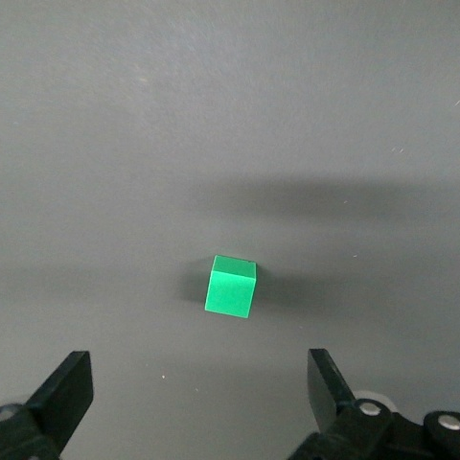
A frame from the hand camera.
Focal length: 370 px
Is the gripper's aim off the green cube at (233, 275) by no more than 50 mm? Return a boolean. true
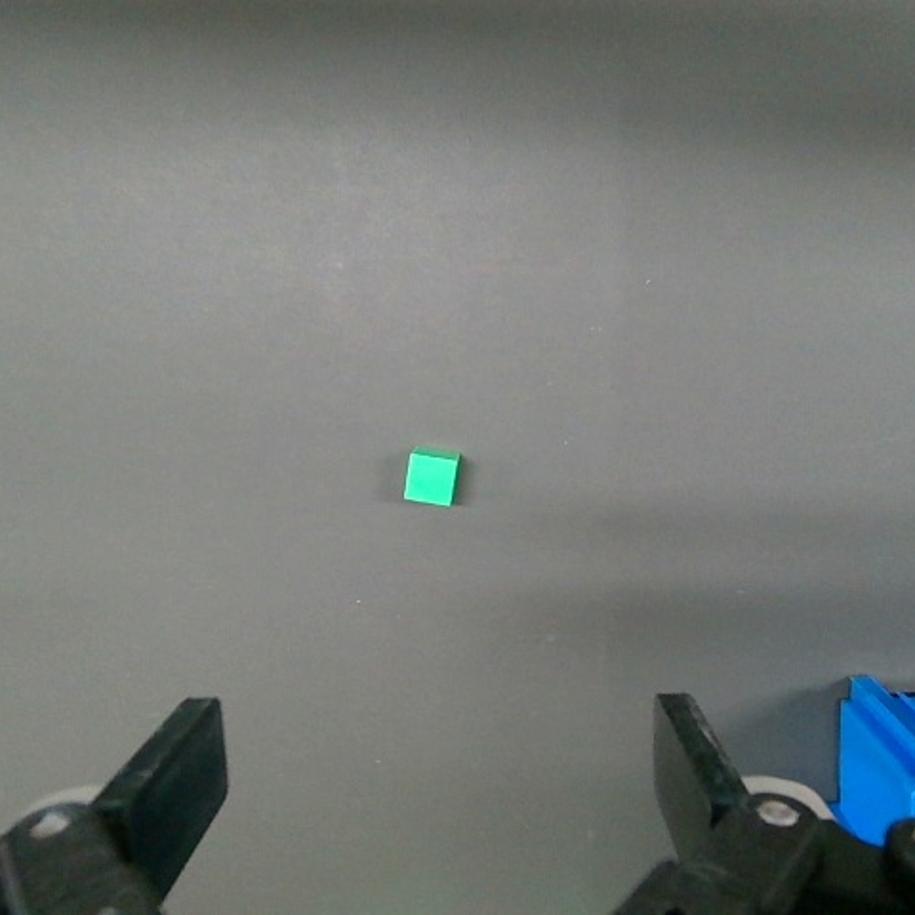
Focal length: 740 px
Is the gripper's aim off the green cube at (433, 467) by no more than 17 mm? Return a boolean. false
